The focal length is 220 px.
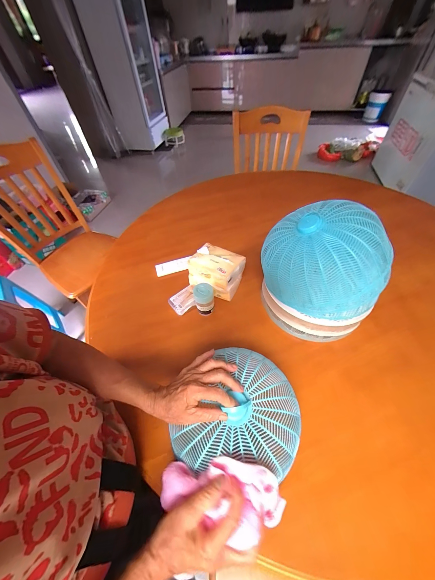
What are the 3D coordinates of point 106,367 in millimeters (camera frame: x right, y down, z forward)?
(-175, 123, 342)

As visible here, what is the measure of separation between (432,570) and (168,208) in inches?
40.59

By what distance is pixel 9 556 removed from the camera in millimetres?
154

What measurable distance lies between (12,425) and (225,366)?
258mm

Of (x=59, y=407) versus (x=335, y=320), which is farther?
(x=335, y=320)

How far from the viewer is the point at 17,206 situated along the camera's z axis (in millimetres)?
1117

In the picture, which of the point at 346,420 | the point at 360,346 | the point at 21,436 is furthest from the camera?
the point at 360,346

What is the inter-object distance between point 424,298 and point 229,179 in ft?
2.733

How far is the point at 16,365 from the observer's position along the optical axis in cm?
23.6

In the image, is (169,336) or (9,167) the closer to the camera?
(169,336)

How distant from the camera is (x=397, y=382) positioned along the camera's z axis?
43.6cm

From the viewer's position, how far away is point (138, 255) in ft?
2.381

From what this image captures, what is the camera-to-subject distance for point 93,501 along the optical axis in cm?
23.7

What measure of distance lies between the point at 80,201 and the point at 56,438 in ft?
8.129

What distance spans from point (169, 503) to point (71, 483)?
0.439ft

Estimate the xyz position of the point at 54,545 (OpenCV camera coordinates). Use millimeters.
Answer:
(-139, 218, 185)

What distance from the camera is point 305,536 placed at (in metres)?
0.321

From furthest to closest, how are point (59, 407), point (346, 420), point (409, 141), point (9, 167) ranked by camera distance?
1. point (409, 141)
2. point (9, 167)
3. point (346, 420)
4. point (59, 407)

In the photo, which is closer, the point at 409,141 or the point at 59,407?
the point at 59,407

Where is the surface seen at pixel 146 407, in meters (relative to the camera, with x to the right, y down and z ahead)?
(-0.108, 0.178, 0.326)

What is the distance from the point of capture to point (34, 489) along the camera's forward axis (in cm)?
18.8

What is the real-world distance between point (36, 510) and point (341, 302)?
0.468m

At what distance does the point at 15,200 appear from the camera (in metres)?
1.100
